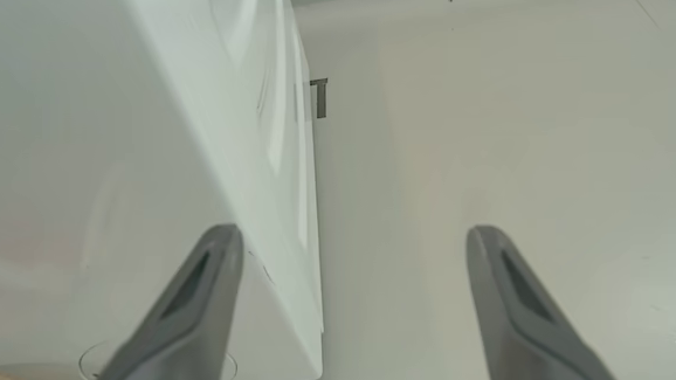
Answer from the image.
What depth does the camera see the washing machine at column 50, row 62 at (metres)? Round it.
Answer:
approximately 0.21 m
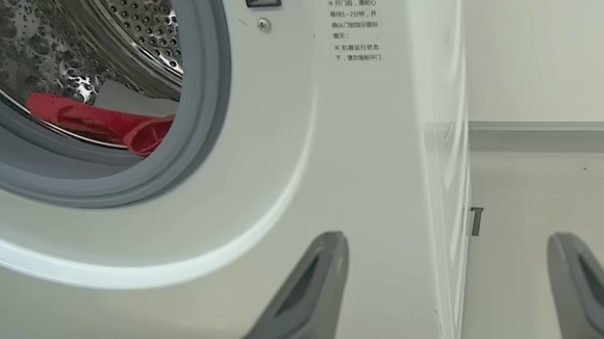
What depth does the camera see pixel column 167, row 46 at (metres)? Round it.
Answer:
approximately 0.78 m
